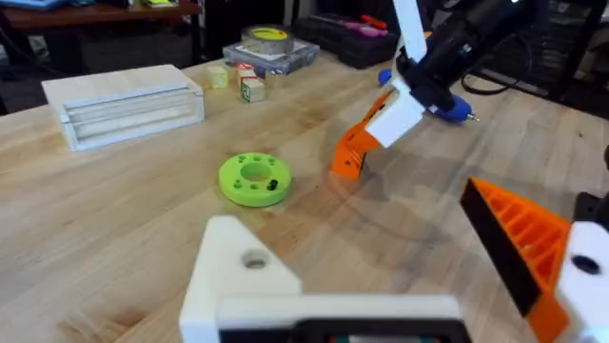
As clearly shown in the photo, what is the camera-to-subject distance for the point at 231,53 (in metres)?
0.723

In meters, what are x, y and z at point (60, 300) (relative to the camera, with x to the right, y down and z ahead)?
(-0.203, 0.105, 0.290)

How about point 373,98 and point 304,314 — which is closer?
point 304,314

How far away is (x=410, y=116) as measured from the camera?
372mm

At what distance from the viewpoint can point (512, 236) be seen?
129 mm

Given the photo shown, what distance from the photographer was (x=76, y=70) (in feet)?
4.474

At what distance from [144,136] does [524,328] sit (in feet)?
1.655

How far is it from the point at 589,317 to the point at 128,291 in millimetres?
319

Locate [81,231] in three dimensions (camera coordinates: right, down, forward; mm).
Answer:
(-222, 56, 349)

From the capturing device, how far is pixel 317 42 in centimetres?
86.3

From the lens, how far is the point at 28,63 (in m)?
2.527

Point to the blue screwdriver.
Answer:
(460, 110)

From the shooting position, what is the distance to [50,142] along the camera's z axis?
0.456m

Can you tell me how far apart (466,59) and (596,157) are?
0.454 m

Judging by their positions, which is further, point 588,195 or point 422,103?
point 588,195

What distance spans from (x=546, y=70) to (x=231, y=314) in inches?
73.35

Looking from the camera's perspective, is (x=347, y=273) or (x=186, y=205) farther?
(x=186, y=205)

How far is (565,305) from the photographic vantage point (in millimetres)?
97
